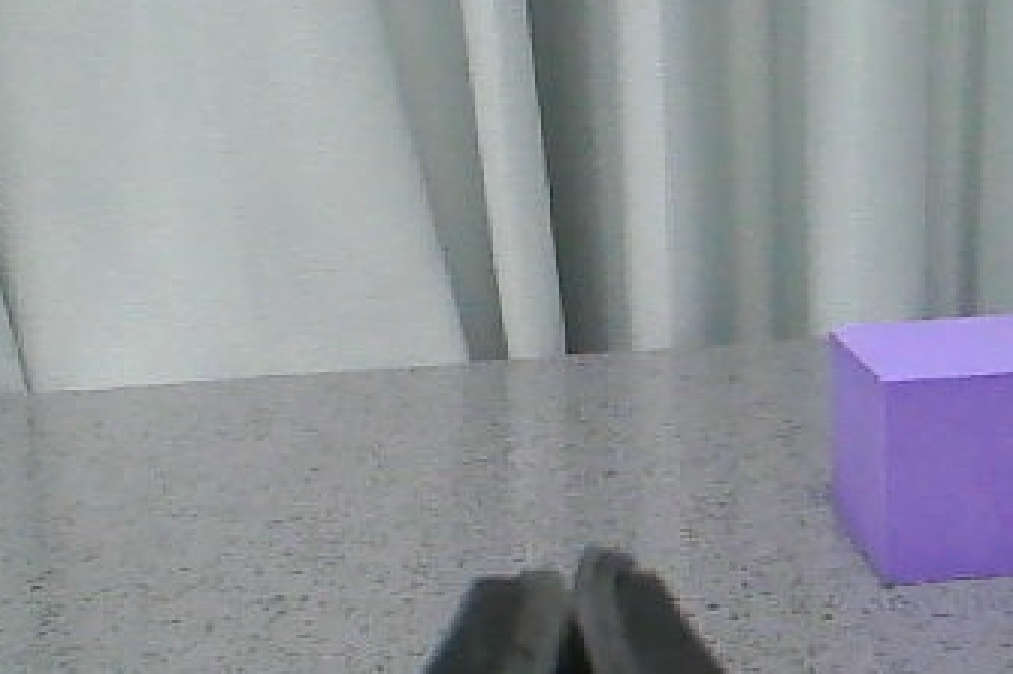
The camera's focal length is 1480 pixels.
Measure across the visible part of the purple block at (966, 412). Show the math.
Physical size ≈ 7.9 cm
Edges: (965, 319), (970, 576)
Size in pixels = √((970 − 965)² + (576 − 319)²) = 257 px
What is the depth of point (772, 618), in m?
0.40
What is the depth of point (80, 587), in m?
0.45
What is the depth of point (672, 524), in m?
0.47
